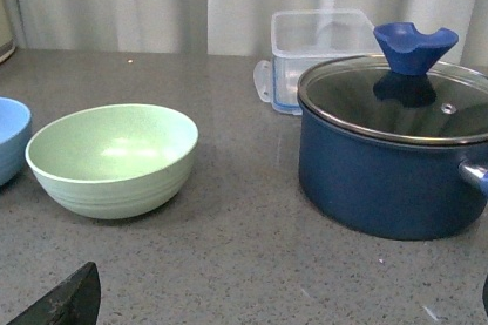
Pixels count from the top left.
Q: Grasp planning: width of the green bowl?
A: 0.121 m.
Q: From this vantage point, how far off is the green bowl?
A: 0.417 m.
